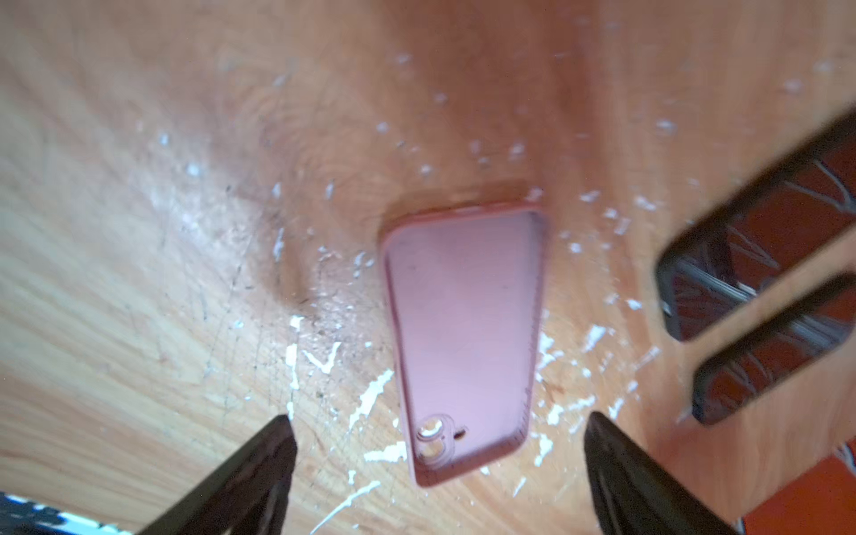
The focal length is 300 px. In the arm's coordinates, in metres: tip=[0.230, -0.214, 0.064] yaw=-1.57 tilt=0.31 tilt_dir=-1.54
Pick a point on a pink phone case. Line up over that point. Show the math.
Pink phone case: pixel (462, 324)
Where the gripper would land: (399, 329)
Gap right in the image ≈ 0.031 m
Gap up in the image ≈ -0.005 m
Image right, in the arm's axes = (cos(yaw), sin(yaw)) = (cos(-1.57), sin(-1.57)) = (0.001, -1.000)
Image up, in the arm's axes = (-sin(yaw), cos(yaw)) = (1.000, 0.001)
Move = gap right × image right + gap up × image up = 0.031 × (0.001, -1.000) + (-0.005) × (1.000, 0.001) = (-0.005, -0.031) m
New position = tip + move = (0.230, -0.214) + (-0.005, -0.031) = (0.225, -0.245) m
Distance to move = √((-0.005)² + (-0.031)²) = 0.031 m
Already lined up (within 0.02 m)? 0.031 ≥ 0.02, so no
